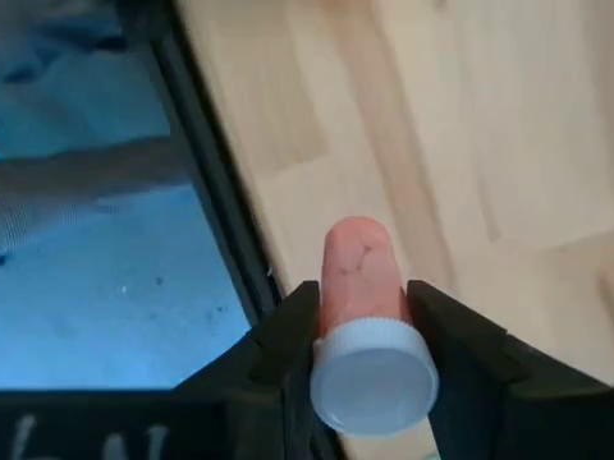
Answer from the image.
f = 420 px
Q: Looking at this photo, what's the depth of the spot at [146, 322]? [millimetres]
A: ~1193 mm
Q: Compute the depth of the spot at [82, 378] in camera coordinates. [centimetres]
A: ~126.1 cm
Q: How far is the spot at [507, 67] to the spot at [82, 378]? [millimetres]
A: ~1406 mm
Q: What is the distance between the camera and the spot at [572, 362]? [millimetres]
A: ~235 mm
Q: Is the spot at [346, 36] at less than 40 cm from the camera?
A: yes
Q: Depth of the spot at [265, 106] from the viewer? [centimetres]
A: ~22.4 cm
